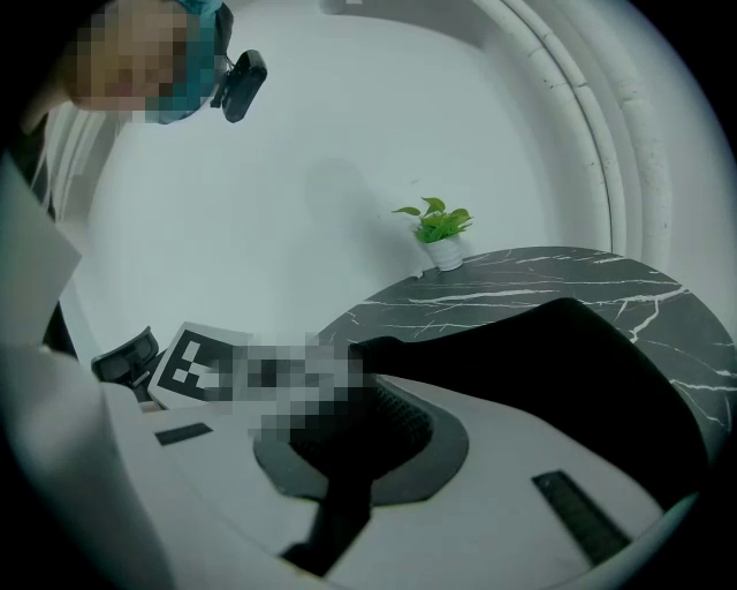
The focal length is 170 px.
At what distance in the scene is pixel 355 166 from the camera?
0.47m

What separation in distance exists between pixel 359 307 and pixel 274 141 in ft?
2.09

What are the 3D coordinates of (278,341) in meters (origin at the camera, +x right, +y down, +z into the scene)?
(-0.373, 0.201, 0.664)

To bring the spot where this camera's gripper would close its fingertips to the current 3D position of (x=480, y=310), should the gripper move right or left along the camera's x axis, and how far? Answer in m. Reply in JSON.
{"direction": "right", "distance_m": 0.202}

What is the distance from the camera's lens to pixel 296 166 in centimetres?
46.7

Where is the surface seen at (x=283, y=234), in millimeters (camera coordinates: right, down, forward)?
(-282, -198, 536)

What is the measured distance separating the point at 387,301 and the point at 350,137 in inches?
20.90

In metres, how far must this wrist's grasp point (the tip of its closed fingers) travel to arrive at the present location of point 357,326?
0.33

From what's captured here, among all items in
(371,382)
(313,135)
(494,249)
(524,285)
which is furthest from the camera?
(494,249)

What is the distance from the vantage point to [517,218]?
506 mm

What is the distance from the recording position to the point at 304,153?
0.45 metres

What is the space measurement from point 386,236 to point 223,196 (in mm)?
614

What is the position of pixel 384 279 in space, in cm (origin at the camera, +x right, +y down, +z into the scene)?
(5.5, -4.8, 59.0)

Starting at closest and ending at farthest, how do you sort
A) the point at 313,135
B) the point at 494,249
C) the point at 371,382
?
the point at 371,382 < the point at 313,135 < the point at 494,249

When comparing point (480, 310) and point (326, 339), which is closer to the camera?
point (480, 310)

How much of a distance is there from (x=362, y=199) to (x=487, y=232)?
1.480ft

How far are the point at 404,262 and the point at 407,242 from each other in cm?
6.5

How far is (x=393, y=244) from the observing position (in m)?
0.55

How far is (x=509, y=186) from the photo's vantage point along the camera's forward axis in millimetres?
471

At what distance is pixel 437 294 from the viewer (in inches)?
15.54

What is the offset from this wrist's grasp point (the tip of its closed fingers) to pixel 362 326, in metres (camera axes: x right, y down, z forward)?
(-0.007, 0.029, 0.318)

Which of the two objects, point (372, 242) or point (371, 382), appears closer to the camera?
point (371, 382)

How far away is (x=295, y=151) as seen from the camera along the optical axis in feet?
1.47

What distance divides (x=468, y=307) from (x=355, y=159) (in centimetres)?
52.8

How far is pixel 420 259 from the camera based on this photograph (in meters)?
0.57

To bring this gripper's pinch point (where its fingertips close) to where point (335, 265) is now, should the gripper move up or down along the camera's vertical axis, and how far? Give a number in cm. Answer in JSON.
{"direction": "up", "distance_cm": 14.6}

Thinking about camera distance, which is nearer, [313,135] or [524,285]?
[524,285]
